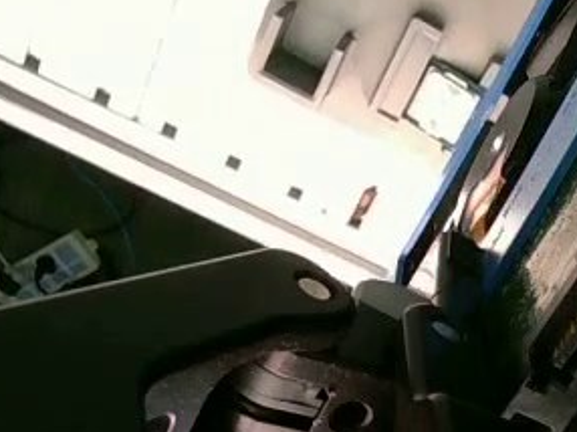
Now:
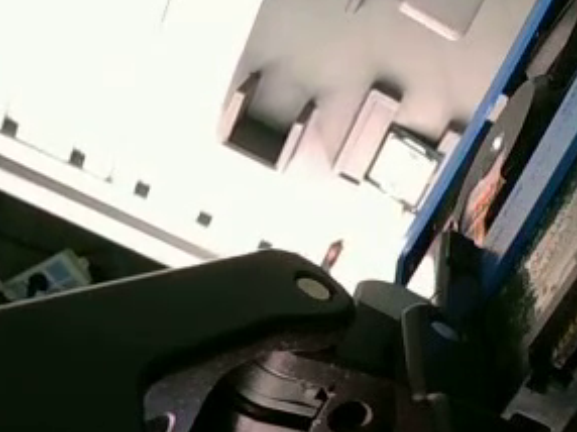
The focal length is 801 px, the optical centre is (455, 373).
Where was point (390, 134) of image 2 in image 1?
[430, 68]
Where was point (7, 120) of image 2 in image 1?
[29, 55]
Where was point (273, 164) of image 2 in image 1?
[309, 97]
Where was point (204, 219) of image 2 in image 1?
[234, 162]
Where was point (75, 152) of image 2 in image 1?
[100, 91]
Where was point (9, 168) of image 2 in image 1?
[31, 107]
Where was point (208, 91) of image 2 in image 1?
[243, 20]
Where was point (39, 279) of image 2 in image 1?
[47, 262]
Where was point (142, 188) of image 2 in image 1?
[169, 130]
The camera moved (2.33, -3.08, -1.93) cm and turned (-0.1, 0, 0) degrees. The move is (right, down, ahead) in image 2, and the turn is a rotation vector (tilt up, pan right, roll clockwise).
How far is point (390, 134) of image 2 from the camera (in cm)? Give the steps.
Same point in image 1: (430, 68)
Lens distortion: small
With the camera's turn undone = (430, 68) rotated by (0.1, 0, 0) degrees = (430, 66)
Disparity in y = 66 − 134 = -68 px
Pixels from centre = 66 − 373 = -307 px
Depth = (focal length × move down − pixels from centre × move ahead) / disparity = (801 × (-3.08) − (-307) × (-1.93)) / (-68) = (-2467.08 − 592.51) / (-68) = -3059.59 / (-68) = 45.0 cm
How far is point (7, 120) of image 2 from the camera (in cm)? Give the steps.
Same point in image 1: (29, 55)
Lens distortion: too large to triangulate
Depth ≈ 46.1 cm
